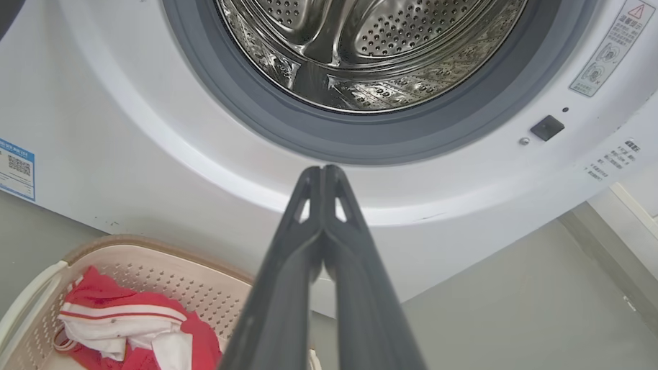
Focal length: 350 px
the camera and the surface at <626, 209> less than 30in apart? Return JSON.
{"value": false}
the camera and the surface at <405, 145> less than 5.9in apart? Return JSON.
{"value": false}
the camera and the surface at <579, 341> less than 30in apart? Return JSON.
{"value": false}
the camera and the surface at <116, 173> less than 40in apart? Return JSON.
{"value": true}
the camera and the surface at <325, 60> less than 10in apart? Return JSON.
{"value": false}
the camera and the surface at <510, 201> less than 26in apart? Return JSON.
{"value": true}
